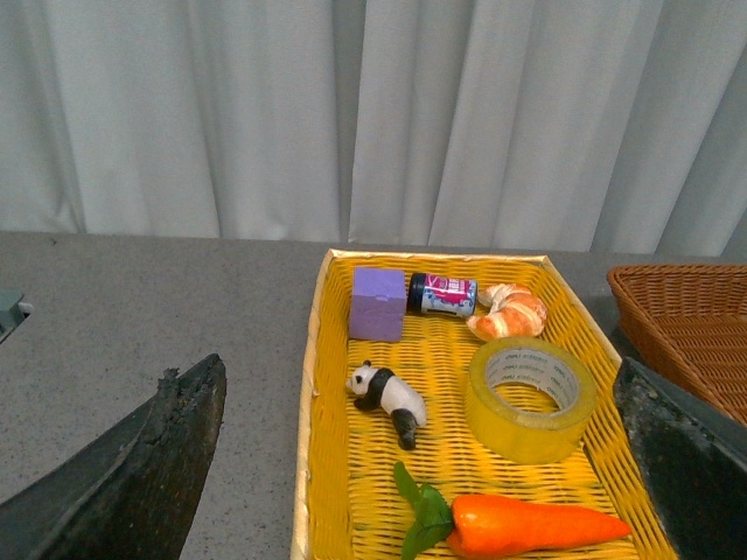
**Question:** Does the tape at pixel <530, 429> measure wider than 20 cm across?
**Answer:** No.

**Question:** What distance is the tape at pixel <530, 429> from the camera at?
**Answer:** That's 0.376 m.

